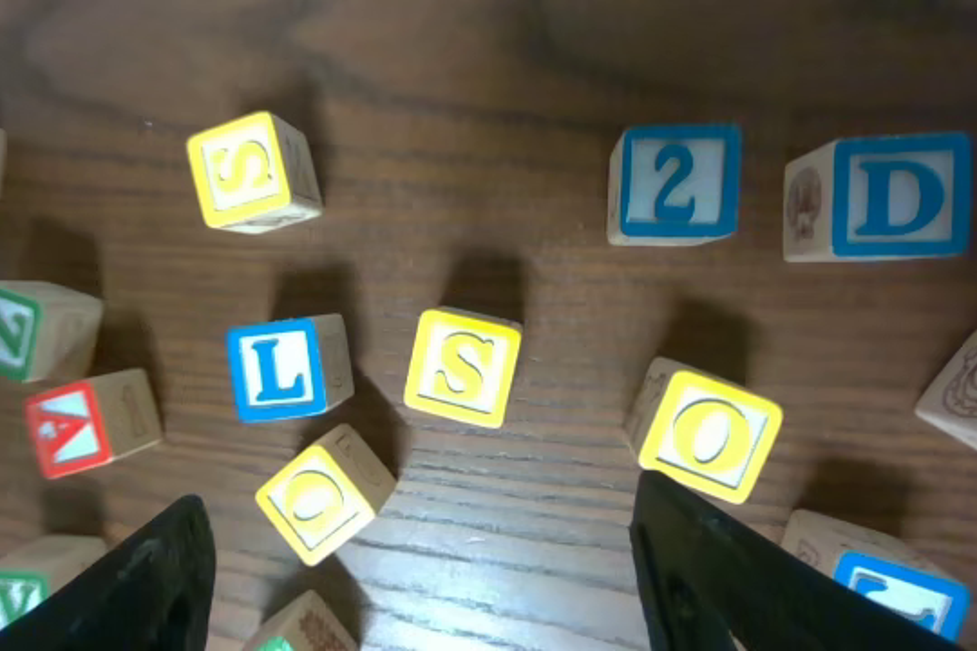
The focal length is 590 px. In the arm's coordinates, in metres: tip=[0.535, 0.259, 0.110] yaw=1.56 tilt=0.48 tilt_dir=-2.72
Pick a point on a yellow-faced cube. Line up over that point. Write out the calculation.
Yellow-faced cube: at (699, 424)
Spot straight below the gripper: (476, 427)
Error right in the image: about 0.063 m
Error up in the image: about 0.009 m
Image right, in the arm's axes = (cos(yaw), sin(yaw)) = (cos(1.56), sin(1.56)) = (0.011, 1.000)
Image up, in the arm's axes = (-sin(yaw), cos(yaw)) = (-1.000, 0.011)
Move = error right * image right + error up * image up = 0.063 * (0.011, 1.000) + 0.009 * (-1.000, 0.011) = (-0.008, 0.063) m
New position = tip + move = (0.535, 0.259) + (-0.008, 0.063) = (0.527, 0.322) m
Length of the move = sqrt((-0.008)^2 + 0.063^2) = 0.064 m
Already lined up (within 0.02 m)? 0.064 >= 0.02, so no
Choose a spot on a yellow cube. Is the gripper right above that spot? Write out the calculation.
Yellow cube: at (250, 156)
Spot straight below the gripper: (476, 427)
Error right in the image: about -0.067 m
Error up in the image: about 0.086 m
Image right, in the arm's axes = (cos(yaw), sin(yaw)) = (cos(1.56), sin(1.56)) = (0.011, 1.000)
Image up, in the arm's axes = (-sin(yaw), cos(yaw)) = (-1.000, 0.011)
Move = error right * image right + error up * image up = -0.067 * (0.011, 1.000) + 0.086 * (-1.000, 0.011) = (-0.087, -0.066) m
New position = tip + move = (0.535, 0.259) + (-0.087, -0.066) = (0.448, 0.193) m
Length of the move = sqrt((-0.087)^2 + (-0.066)^2) = 0.109 m
Lined up (within 0.02 m)? 0.109 >= 0.02, so no
